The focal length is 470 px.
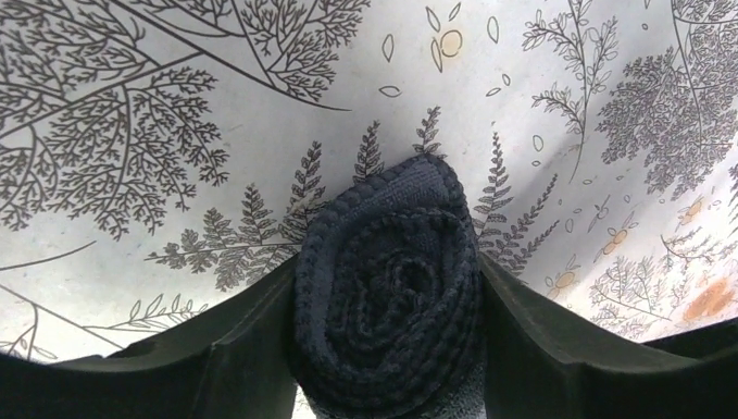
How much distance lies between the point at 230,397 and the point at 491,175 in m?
0.118

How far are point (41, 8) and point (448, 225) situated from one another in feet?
0.350

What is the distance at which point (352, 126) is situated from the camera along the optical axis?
130 millimetres

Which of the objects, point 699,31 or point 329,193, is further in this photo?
point 699,31

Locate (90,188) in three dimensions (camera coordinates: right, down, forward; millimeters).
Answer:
(-64, -5, 111)

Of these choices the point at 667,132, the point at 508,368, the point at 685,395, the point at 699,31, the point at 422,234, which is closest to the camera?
the point at 685,395

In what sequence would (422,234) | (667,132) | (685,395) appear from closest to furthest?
(685,395), (422,234), (667,132)

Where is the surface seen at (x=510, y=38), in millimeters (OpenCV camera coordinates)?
(42, -50, 134)

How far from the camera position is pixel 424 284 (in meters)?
0.133

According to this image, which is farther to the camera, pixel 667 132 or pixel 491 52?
pixel 667 132

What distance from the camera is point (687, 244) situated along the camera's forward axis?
278 mm

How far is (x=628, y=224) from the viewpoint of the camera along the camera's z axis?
9.10 inches

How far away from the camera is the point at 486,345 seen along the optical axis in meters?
0.116

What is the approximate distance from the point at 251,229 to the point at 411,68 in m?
0.064

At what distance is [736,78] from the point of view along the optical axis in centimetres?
19.7

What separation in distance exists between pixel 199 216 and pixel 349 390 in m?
0.060

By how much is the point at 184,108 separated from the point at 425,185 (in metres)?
0.071

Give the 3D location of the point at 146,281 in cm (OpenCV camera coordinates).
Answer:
(-6.1, 2.0, 13.1)

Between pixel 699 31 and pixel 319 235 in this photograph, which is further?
pixel 699 31

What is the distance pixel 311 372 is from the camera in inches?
4.84

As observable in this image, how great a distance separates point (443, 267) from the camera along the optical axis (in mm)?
134

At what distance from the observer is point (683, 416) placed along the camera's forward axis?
1.63 inches

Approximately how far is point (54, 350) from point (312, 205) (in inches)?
3.13
